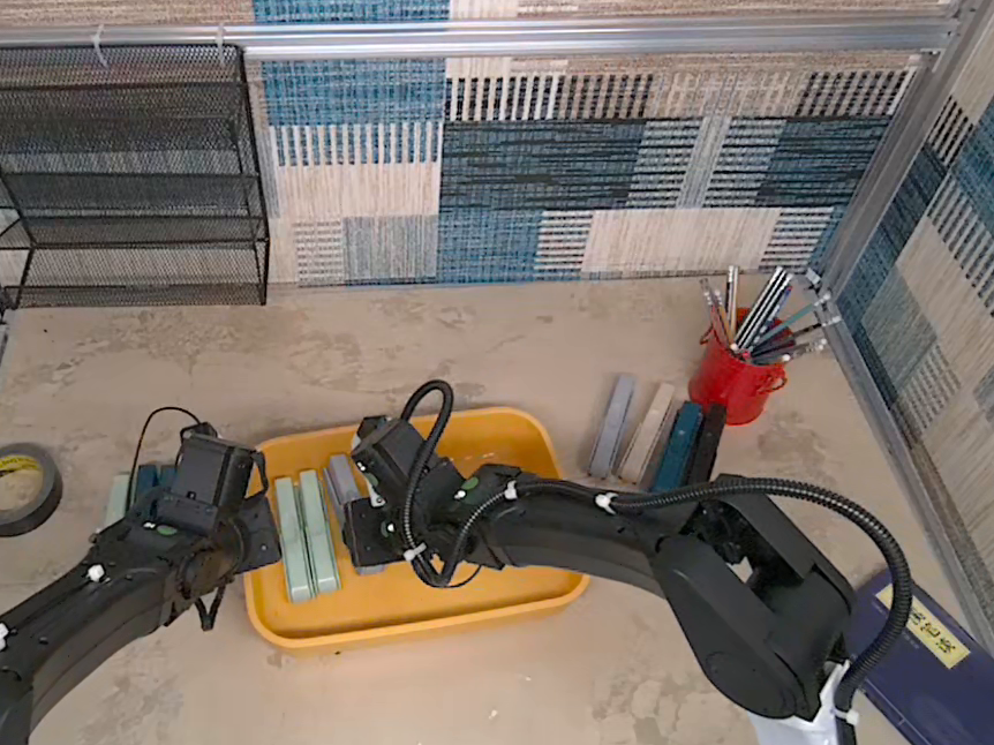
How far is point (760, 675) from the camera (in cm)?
52.4
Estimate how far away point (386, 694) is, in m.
0.874
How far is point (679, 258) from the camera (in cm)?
125.1
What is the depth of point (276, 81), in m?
1.022
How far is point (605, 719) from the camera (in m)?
0.864
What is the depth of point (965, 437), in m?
1.000
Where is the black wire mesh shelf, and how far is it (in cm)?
(80, 174), 111.0 cm
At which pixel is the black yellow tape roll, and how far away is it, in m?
(9, 493), 1.031 m
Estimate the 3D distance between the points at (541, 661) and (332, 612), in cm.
22.0
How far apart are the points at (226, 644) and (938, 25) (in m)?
1.021
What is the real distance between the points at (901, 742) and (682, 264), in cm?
66.2
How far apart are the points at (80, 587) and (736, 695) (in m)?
0.427
